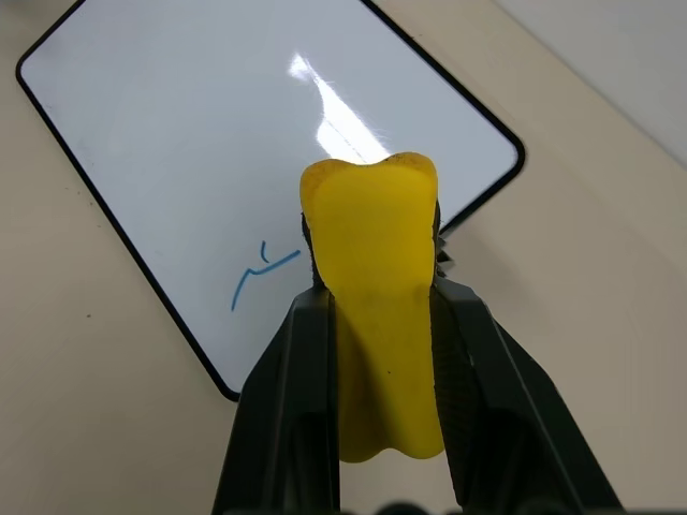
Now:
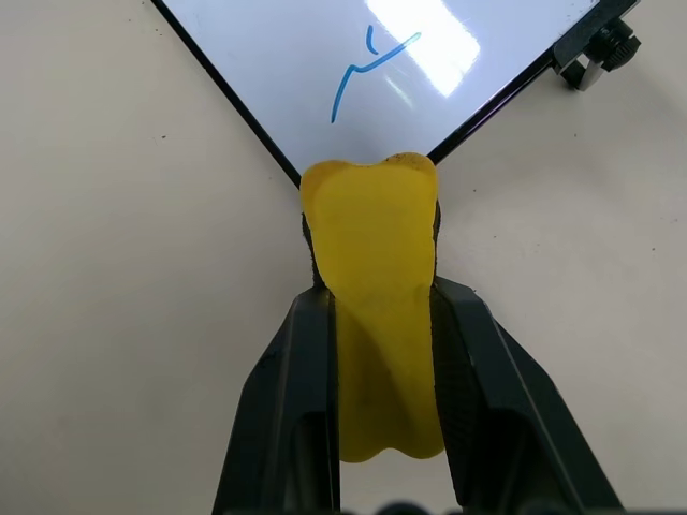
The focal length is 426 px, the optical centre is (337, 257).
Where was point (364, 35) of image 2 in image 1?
[258, 248]
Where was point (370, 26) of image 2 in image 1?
[264, 241]
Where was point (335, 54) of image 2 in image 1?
[237, 258]
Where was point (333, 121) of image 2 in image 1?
[233, 309]
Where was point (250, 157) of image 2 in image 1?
[163, 334]
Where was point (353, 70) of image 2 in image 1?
[250, 272]
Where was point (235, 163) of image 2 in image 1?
[149, 340]
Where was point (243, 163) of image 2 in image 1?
[156, 340]
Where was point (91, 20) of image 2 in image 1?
[39, 216]
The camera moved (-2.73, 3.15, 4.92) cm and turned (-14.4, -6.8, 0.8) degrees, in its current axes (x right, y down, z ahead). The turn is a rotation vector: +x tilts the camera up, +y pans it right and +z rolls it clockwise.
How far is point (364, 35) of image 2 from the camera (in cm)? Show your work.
In image 1: (258, 248)
Lens distortion: small
Corrected for the turn = (258, 248) rotated by (14.4, 6.8, -0.8) degrees = (307, 140)
Shift in y = 140 - 35 = 105 px
Pixels from centre = 140 - 257 = -117 px
Depth = (focal length * move down - pixels from centre * move ahead) / shift = (426 * 3.15 - (-117) * 4.92) / 105 = (1341.9 - (-575.64)) / 105 = 1917.54 / 105 = 18.3 cm
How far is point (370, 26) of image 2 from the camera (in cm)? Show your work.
In image 1: (264, 241)
Lens distortion: small
Corrected for the turn = (264, 241) rotated by (14.4, 6.8, -0.8) degrees = (313, 132)
Shift in y = 132 - 26 = 106 px
Pixels from centre = 132 - 257 = -125 px
Depth = (focal length * move down - pixels from centre * move ahead) / shift = (426 * 3.15 - (-125) * 4.92) / 106 = (1341.9 - (-615)) / 106 = 1956.9 / 106 = 18.5 cm
